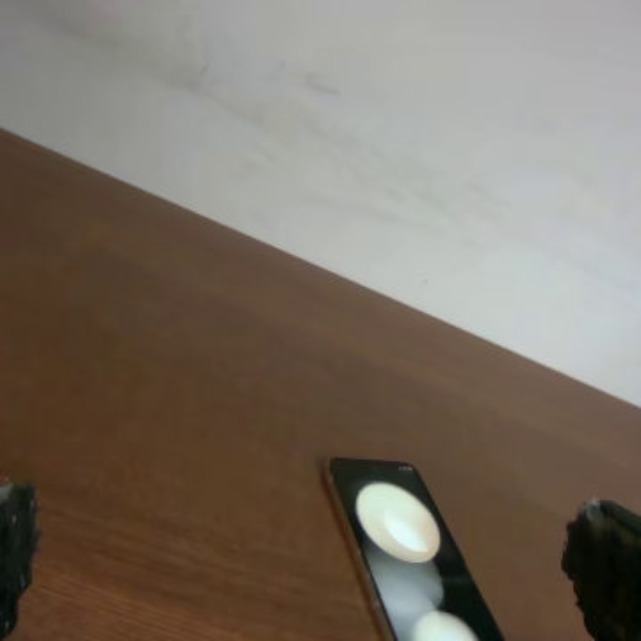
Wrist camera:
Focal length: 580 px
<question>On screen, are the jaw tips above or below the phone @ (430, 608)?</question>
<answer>above</answer>
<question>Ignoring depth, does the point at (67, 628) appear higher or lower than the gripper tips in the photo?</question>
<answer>lower</answer>
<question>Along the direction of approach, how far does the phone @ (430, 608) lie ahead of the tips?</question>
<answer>0.14 metres</answer>
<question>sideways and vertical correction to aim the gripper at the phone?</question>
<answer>right 0.06 metres, then down 0.20 metres</answer>
